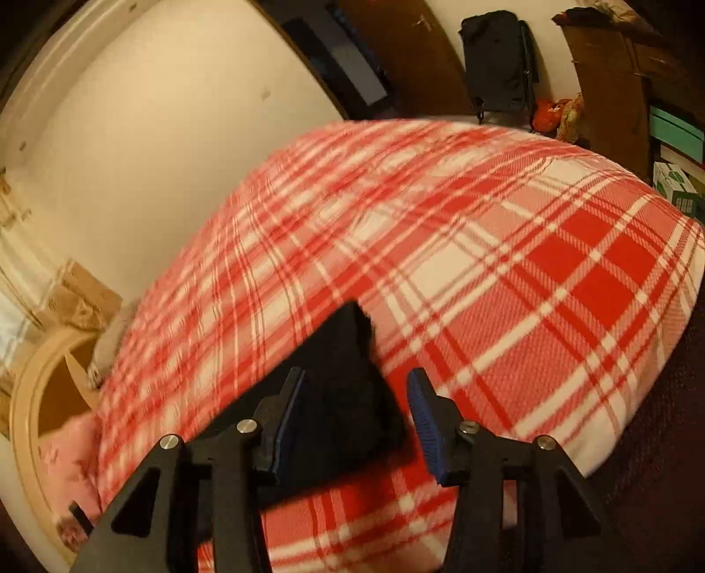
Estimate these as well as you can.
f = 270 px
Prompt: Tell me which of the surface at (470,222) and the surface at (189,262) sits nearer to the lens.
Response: The surface at (470,222)

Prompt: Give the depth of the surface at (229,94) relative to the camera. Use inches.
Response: Roughly 61.1 inches

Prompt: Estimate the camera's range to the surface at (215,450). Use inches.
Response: Roughly 2.6 inches

